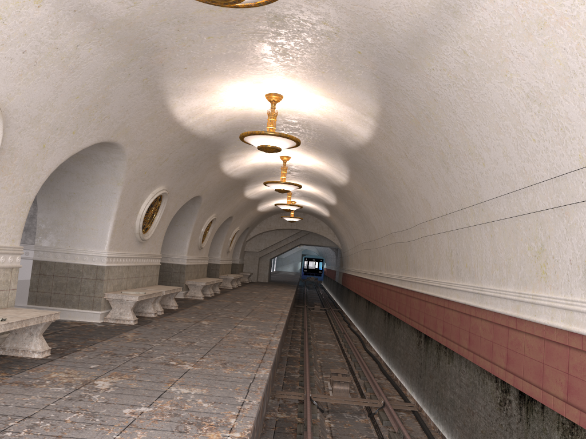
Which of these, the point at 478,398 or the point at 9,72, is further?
the point at 478,398

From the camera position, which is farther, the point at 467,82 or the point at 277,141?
the point at 277,141

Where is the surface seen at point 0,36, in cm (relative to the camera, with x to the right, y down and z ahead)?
(-251, -157, 436)

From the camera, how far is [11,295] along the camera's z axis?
6020 millimetres

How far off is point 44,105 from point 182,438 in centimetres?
388

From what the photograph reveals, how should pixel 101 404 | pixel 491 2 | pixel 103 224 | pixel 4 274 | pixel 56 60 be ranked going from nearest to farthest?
pixel 491 2
pixel 101 404
pixel 56 60
pixel 4 274
pixel 103 224

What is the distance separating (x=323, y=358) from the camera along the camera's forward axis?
43.8 ft

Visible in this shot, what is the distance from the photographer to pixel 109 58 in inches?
224

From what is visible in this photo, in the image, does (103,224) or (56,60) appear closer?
(56,60)

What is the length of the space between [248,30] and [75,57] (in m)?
1.96

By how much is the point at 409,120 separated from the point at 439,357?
12.5ft

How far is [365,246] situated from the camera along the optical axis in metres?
17.1

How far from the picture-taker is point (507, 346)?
17.1 ft

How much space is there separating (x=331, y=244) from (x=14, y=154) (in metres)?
24.9

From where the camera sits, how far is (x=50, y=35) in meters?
4.78

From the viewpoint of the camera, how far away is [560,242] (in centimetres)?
419

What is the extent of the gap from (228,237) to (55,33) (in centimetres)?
1674

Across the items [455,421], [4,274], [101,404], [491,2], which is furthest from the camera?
[455,421]

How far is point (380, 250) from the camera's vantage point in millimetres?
13932

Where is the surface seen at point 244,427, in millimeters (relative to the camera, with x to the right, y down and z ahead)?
(-384, 1636, 3980)

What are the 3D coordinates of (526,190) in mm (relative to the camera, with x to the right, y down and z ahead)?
(2139, -270, 4654)

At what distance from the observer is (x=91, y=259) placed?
29.0ft

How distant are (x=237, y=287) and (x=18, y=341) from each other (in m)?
16.6
